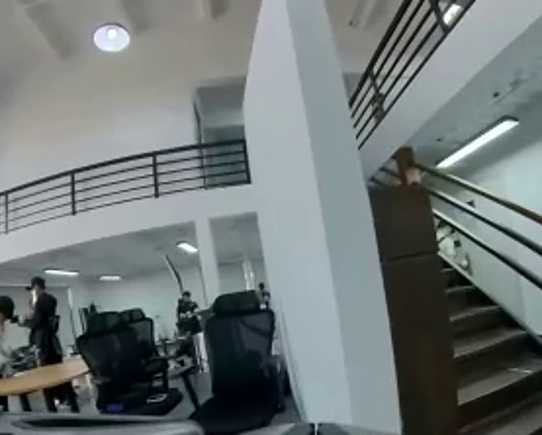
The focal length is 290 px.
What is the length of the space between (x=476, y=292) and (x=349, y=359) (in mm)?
1913

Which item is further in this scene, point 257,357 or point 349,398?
point 257,357

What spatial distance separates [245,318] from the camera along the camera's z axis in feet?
6.455

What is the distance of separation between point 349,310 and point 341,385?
0.166 metres

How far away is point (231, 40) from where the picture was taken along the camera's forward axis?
5570 mm

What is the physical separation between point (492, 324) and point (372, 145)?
8.964ft

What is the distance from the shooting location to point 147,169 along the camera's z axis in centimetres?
506.4

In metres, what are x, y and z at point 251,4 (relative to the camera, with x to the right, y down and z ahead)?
(-0.502, -4.377, 5.656)

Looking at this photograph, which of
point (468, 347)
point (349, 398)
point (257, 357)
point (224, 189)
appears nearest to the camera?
point (349, 398)

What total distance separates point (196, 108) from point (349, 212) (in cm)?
583.5

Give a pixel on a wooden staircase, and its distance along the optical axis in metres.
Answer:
[515,359], 1.224 metres

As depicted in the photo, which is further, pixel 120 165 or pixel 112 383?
pixel 120 165

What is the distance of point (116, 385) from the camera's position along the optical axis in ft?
6.167

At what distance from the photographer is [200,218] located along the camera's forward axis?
4701mm

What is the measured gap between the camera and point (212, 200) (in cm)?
476.7

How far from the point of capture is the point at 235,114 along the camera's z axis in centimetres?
661.2

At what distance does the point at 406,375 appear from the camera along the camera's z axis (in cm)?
47.0

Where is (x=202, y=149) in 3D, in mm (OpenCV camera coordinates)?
(-1197, -1189, 5216)
